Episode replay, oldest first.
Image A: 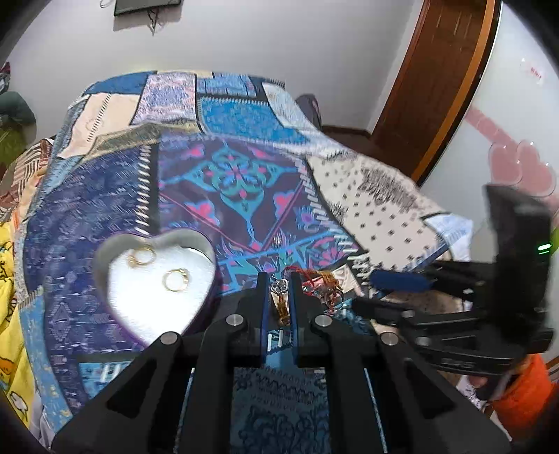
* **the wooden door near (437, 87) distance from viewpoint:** 114.1 cm
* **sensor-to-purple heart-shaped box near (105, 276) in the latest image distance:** 11.9 cm
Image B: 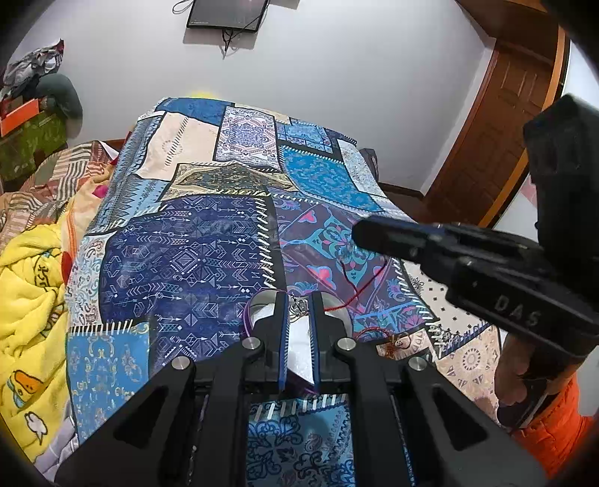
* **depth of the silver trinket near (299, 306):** 21.6 cm
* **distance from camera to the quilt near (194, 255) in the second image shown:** 22.9 cm
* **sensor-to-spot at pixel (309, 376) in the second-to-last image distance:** 13.7 cm
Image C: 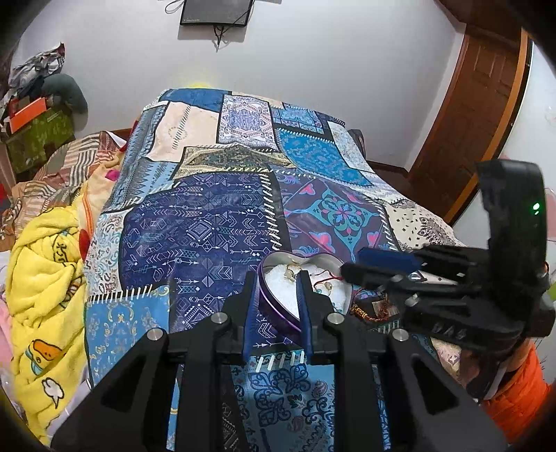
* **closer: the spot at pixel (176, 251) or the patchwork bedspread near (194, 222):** The spot at pixel (176, 251)
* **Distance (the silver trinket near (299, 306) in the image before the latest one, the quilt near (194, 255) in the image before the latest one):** 12.2 cm
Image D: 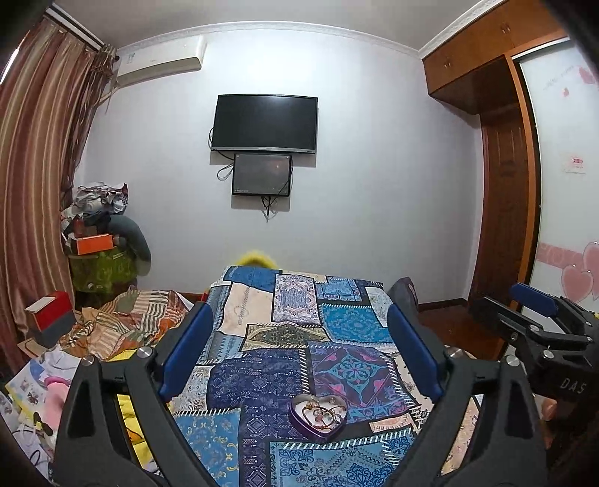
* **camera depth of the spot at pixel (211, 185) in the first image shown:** 22.2 cm
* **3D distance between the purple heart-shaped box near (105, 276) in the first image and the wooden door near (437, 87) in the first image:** 212.6 cm
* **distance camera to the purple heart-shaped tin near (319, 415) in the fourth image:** 31.0 cm
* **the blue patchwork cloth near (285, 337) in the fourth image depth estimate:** 58.2 cm
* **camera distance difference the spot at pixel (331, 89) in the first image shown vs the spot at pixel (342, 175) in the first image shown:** 120.9 cm
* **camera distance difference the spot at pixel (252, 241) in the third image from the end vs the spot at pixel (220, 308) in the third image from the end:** 7.0 cm
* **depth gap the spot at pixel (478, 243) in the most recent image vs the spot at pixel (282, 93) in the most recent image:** 32.8 cm
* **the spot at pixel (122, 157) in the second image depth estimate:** 38.1 cm
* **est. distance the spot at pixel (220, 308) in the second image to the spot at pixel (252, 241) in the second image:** 9.7 cm
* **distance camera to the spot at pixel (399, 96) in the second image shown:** 136.4 cm
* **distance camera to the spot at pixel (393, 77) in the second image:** 123.6 cm
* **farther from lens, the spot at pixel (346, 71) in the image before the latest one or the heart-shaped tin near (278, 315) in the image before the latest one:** The spot at pixel (346, 71) in the image before the latest one
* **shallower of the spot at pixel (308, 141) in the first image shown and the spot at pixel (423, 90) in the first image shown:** The spot at pixel (308, 141) in the first image shown
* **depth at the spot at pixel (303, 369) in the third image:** 15.6 cm
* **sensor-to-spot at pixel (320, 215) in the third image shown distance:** 29.9 cm
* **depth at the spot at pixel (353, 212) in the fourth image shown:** 169.9 cm
